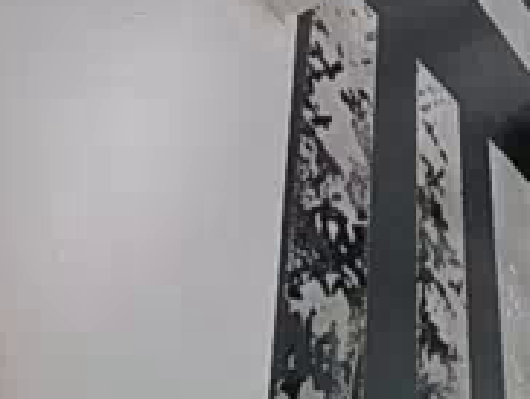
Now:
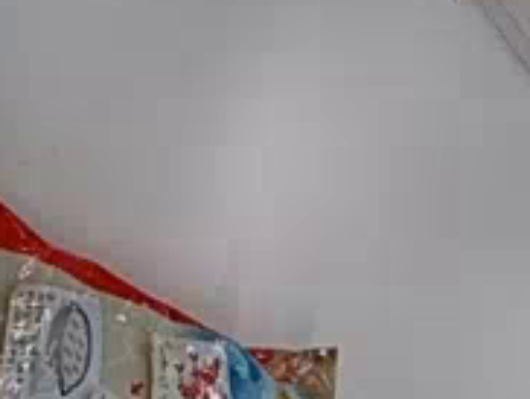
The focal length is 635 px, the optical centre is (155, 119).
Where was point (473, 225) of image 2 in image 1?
[172, 167]
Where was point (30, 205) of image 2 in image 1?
out of view
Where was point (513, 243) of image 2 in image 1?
[229, 186]
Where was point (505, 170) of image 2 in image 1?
[223, 104]
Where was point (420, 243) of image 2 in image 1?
[90, 190]
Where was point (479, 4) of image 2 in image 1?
out of view
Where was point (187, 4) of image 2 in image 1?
out of view
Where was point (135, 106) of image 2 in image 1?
out of view
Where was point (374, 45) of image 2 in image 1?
out of view
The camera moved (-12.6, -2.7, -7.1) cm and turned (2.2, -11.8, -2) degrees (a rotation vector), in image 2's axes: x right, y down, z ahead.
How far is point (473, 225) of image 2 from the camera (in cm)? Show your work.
In image 1: (172, 167)
Lens distortion: small
Without the rotation = (172, 167) rotated by (-2.2, 11.8, 2) degrees = (304, 196)
Shift in x = 304 - 473 = -169 px
Pixels from centre = 304 - 155 = 149 px
Depth = (focal length * move right - pixels from centre * move ahead) / shift = (635 * (-12.6) - 149 * (-7.1)) / (-169) = (-8001 - (-1057.9)) / (-169) = -6943.1 / (-169) = 41.1 cm
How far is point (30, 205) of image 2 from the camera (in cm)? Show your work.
In image 1: out of view, so can't triangulate
Depth: about 24.0 cm
